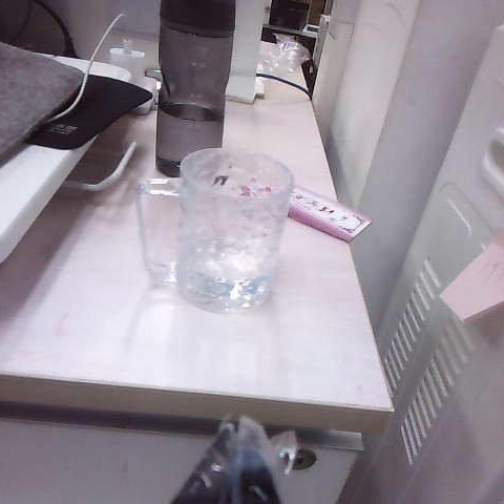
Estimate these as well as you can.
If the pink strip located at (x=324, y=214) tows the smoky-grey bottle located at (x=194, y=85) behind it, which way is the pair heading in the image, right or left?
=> Right.
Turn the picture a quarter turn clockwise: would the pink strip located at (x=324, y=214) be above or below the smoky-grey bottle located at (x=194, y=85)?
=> Below.
